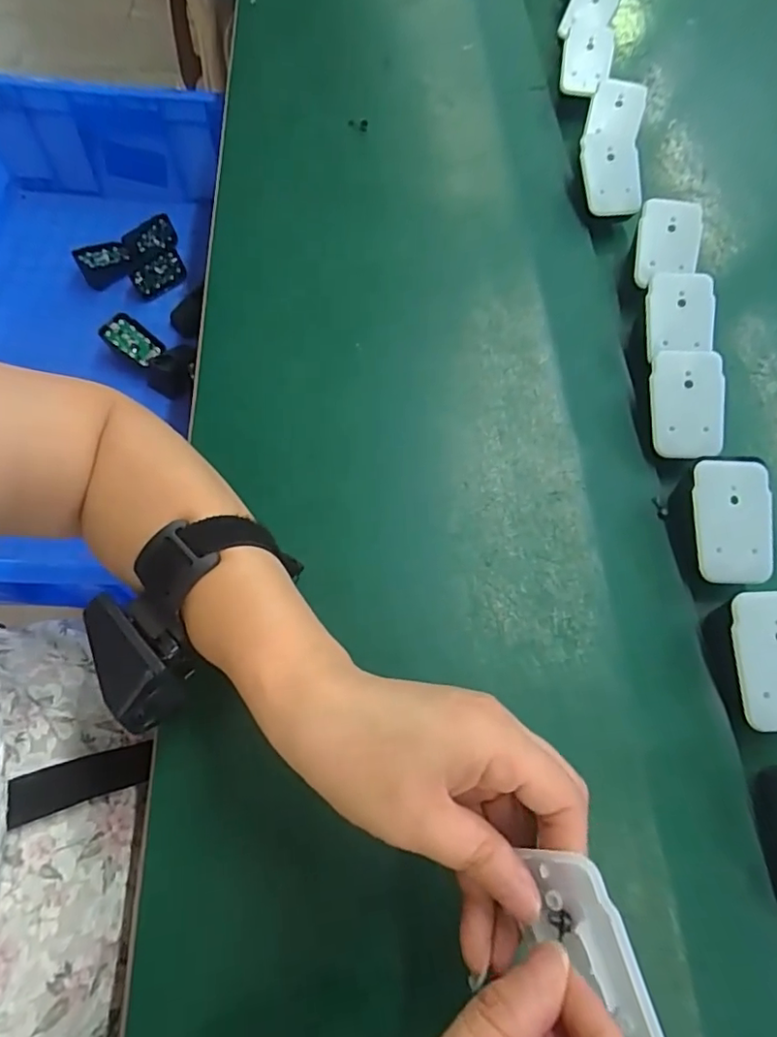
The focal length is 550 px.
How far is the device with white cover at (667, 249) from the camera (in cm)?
39.5
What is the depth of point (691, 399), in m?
0.336
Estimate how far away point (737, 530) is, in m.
0.304
